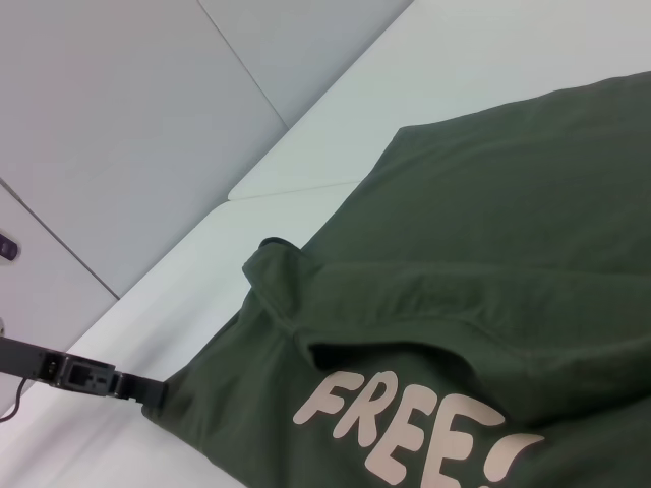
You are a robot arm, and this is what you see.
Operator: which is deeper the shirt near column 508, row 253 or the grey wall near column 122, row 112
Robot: The grey wall
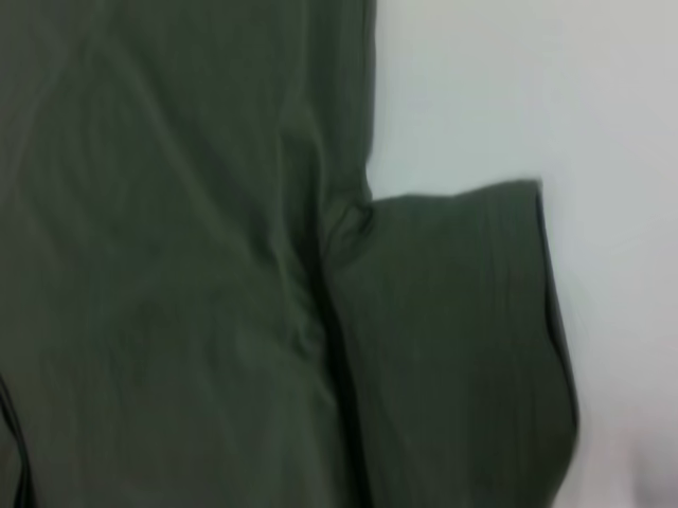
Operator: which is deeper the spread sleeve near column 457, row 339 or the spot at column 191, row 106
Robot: The spot at column 191, row 106
